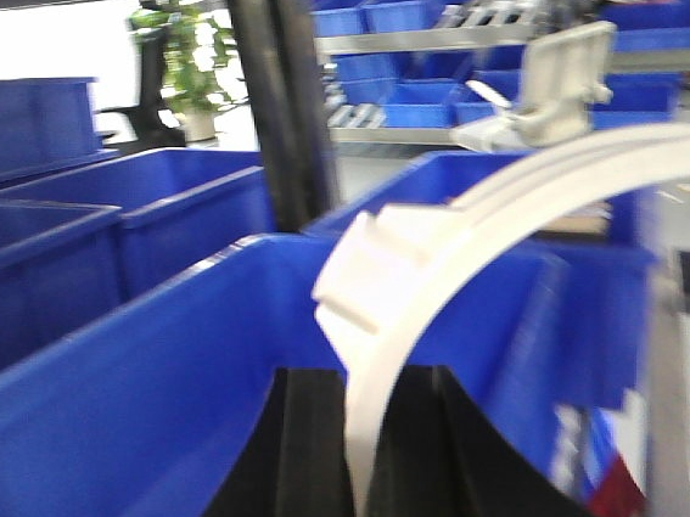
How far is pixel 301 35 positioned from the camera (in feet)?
2.563

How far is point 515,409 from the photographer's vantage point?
1.161 ft

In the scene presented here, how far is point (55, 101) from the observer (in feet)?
3.876

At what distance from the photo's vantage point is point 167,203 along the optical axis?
0.816 m

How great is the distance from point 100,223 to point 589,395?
56.9 cm

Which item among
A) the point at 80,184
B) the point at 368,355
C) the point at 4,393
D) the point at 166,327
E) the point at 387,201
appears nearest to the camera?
the point at 368,355

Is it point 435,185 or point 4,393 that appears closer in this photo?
point 4,393

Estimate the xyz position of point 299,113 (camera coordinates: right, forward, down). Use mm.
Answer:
(-63, 837, -201)

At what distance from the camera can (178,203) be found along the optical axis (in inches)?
32.83

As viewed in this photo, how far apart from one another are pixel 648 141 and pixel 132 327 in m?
0.446

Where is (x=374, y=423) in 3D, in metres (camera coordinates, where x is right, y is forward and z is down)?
(0.005, 0.101, 0.027)

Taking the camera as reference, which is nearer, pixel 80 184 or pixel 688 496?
pixel 688 496

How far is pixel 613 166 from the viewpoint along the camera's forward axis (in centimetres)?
11.1

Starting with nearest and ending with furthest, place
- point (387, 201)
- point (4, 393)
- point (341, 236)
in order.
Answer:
point (4, 393), point (341, 236), point (387, 201)

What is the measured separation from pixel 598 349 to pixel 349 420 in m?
0.514

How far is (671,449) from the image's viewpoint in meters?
0.483

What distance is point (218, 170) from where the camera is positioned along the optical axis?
3.908ft

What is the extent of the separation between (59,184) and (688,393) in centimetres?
97.5

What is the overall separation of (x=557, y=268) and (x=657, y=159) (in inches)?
16.10

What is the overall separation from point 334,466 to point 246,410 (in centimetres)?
55.7

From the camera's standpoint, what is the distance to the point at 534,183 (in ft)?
0.372

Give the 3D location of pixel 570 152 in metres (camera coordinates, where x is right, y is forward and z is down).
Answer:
(0.045, 0.121, -0.021)

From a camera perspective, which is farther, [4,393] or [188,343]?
[188,343]
